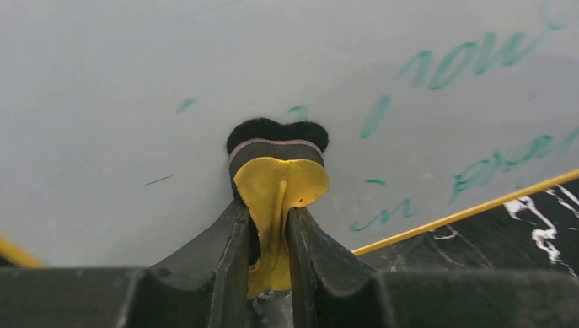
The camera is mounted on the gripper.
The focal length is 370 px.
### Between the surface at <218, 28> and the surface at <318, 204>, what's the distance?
9.4 cm

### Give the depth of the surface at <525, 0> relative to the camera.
12.7 cm

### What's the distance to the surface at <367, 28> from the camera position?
11.8 cm

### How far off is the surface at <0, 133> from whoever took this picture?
10.7 cm

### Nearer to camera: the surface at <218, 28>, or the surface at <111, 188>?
The surface at <218, 28>

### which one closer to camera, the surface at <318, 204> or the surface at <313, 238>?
The surface at <313, 238>

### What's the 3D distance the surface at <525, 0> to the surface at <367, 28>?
5.8 cm

